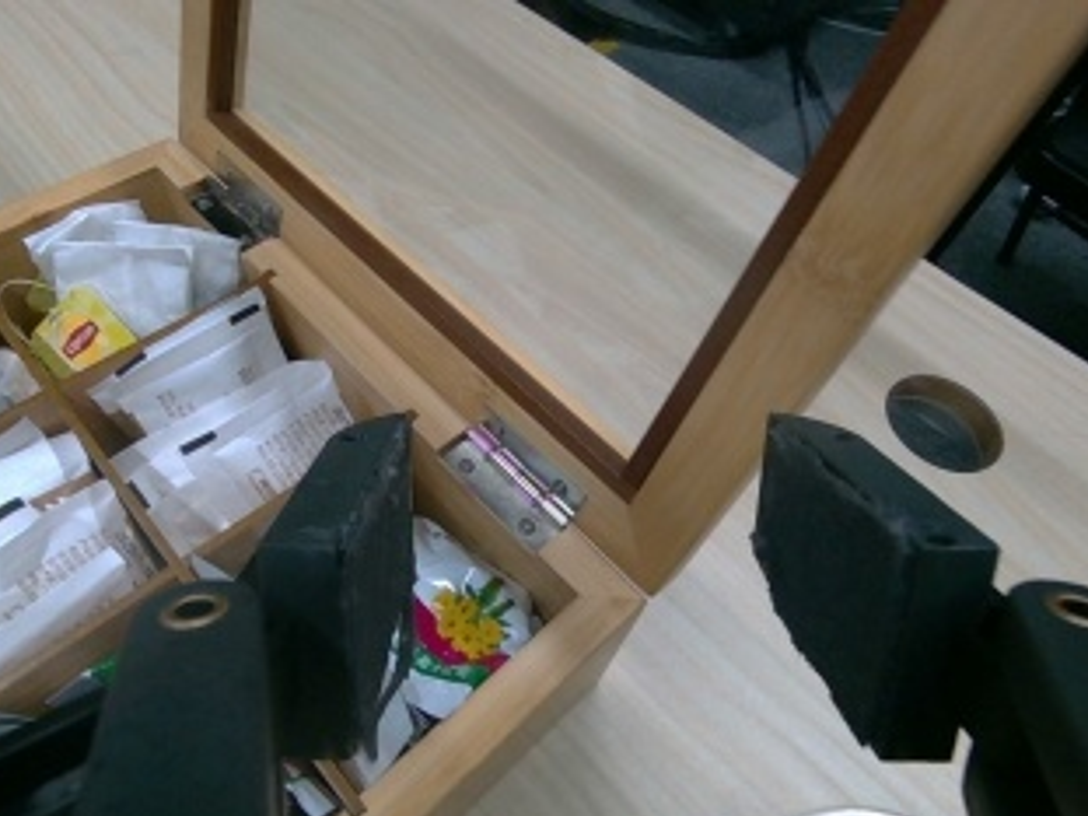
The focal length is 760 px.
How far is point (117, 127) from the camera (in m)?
0.381
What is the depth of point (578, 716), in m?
0.241
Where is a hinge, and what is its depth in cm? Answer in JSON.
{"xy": [523, 488], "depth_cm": 20.0}
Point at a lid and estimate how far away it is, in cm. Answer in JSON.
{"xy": [617, 358], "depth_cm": 18.6}
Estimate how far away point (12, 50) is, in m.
0.411
